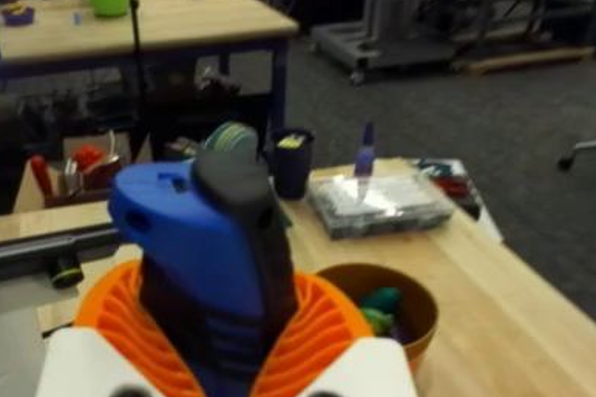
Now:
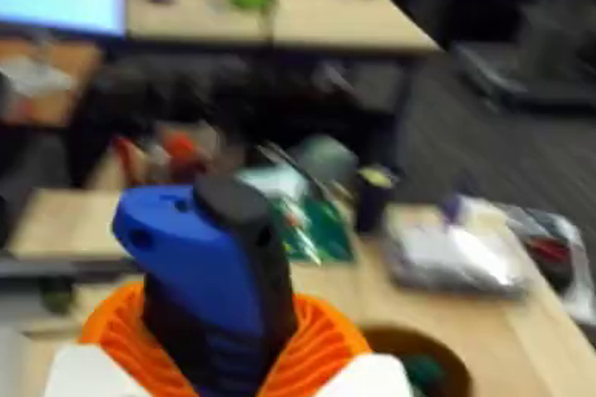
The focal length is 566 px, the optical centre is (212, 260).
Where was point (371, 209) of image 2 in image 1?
[295, 175]
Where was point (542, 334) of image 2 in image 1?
[468, 251]
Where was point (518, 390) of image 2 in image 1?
[463, 302]
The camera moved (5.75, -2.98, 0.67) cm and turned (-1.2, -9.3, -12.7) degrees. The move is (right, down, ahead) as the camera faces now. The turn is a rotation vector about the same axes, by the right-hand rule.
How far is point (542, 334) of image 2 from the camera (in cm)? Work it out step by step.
Match in image 1: (468, 251)
Lens distortion: small
With the camera's turn undone = (468, 251) rotated by (1.2, 9.3, 12.7) degrees = (584, 310)
Shift in x = 584 - 542 = 42 px
Pixels from centre = 584 - 212 = 372 px
Depth = (focal length * move right - pixels from centre * move ahead) / shift = (566 * 5.75 - 372 * 0.67) / 42 = (3254.5 - 249.24) / 42 = 3005.26 / 42 = 71.6 cm
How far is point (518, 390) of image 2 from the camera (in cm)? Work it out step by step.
Match in image 1: (463, 302)
Lens distortion: small
With the camera's turn undone = (463, 302) rotated by (1.2, 9.3, 12.7) degrees = (565, 363)
Shift in x = 565 - 518 = 47 px
Pixels from centre = 565 - 212 = 353 px
Depth = (focal length * move right - pixels from centre * move ahead) / shift = (566 * 5.75 - 353 * 0.67) / 47 = (3254.5 - 236.51) / 47 = 3017.99 / 47 = 64.2 cm
